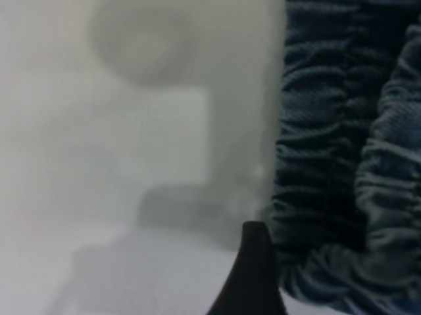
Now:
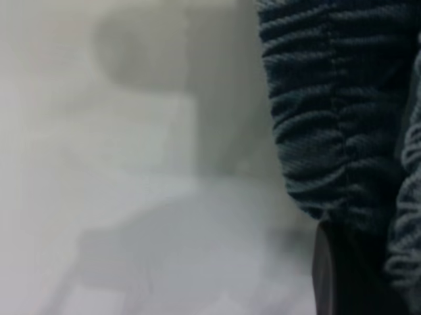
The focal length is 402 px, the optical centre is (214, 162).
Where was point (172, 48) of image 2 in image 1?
[175, 35]
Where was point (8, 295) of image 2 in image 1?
out of view
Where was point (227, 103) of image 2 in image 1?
[238, 97]
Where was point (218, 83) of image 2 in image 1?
[228, 74]
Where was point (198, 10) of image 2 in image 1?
out of view
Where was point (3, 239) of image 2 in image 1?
out of view
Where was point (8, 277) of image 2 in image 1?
out of view
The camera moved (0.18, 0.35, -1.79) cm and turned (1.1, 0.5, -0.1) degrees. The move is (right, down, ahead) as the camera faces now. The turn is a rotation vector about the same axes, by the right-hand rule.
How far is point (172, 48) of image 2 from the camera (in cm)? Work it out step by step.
Same point in image 1: (175, 35)
Lens distortion: small
Without the rotation = (175, 35) rotated by (-1.1, -0.5, 0.1) degrees = (172, 43)
Shift in y = 43 - 48 = -5 px, too small to triangulate
Depth by eye ~ 14.2 cm
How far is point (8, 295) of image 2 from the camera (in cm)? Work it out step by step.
Same point in image 1: out of view, so can't triangulate
Depth by eye ~ 15.4 cm
